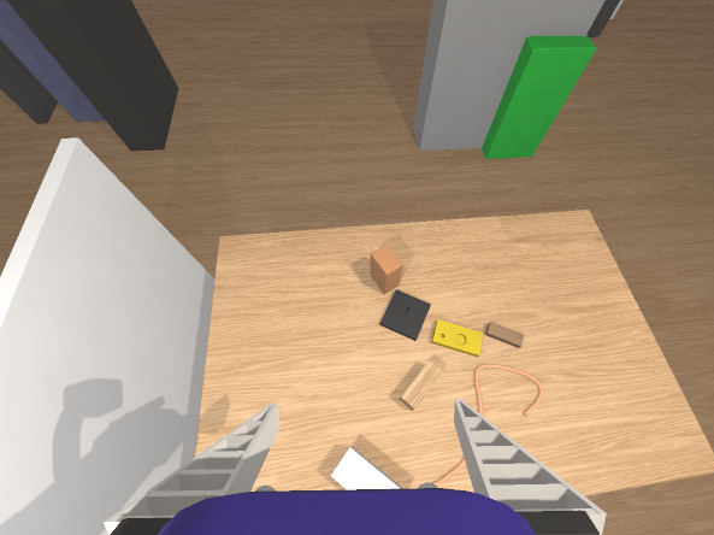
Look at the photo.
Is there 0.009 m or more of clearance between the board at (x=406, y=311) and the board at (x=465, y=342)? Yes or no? Yes
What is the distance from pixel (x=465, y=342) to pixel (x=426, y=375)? 0.100 m
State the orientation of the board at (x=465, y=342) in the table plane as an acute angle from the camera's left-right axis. 19°
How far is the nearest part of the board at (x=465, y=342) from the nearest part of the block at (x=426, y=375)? 0.039 m
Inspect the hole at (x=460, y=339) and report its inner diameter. 0.021 m
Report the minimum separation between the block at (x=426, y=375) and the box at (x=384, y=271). 0.145 m
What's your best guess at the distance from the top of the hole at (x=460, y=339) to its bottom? 0.005 m
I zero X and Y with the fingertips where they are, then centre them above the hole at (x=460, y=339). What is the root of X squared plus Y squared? 0.212 m
